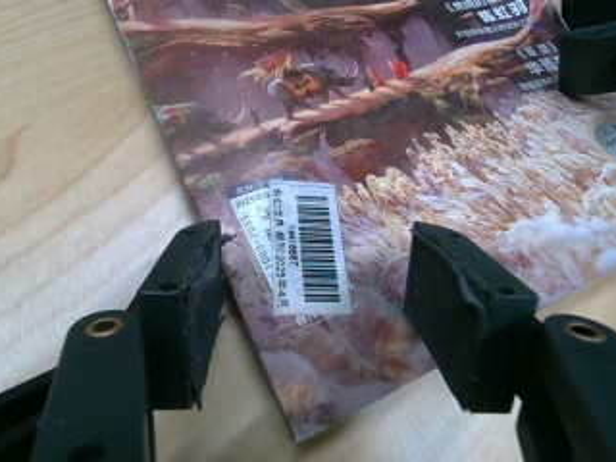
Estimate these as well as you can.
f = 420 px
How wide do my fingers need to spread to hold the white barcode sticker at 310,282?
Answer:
0.6 in
